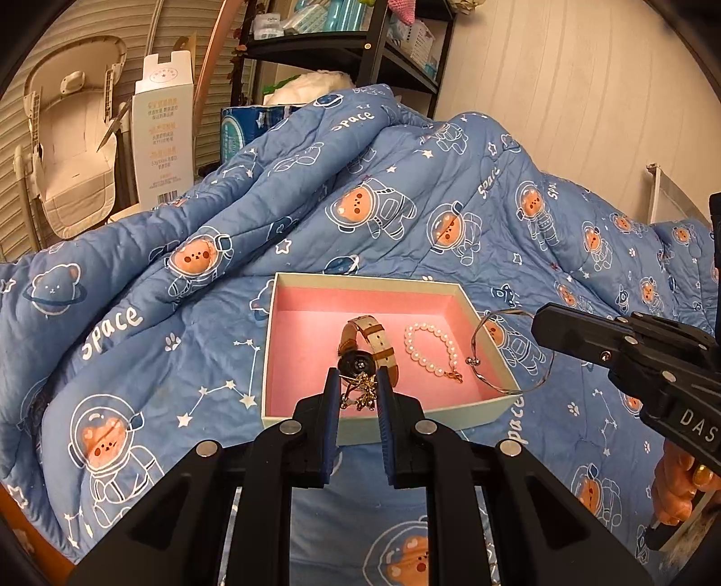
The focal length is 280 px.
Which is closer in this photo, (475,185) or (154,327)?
(154,327)

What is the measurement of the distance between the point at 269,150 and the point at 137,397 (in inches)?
14.62

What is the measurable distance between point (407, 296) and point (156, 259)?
0.902 ft

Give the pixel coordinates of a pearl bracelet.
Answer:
(431,347)

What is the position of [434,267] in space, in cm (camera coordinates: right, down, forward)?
(10.7, -5.2, 38.6)

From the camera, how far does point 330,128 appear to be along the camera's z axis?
0.35 meters

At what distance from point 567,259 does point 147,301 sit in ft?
2.18

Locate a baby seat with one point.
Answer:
(68,149)

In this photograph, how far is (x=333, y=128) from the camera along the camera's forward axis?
1.118 ft

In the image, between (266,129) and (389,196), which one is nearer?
(389,196)

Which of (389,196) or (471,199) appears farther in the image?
(471,199)

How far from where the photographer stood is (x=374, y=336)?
20.5 centimetres

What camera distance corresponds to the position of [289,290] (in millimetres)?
270

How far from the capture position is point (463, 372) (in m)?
0.27

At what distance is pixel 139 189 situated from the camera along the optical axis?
1.135 ft

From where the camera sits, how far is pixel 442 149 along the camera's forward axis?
0.33m

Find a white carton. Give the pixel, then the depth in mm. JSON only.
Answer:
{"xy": [160, 144], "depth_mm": 328}

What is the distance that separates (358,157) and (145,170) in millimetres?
379

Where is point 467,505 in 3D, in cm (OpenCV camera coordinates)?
(2.5, 4.7, 4.7)

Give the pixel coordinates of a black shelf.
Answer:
[361,50]

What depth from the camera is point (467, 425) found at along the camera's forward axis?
0.685 ft

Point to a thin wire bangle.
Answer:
(509, 356)

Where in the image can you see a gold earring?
(358,392)
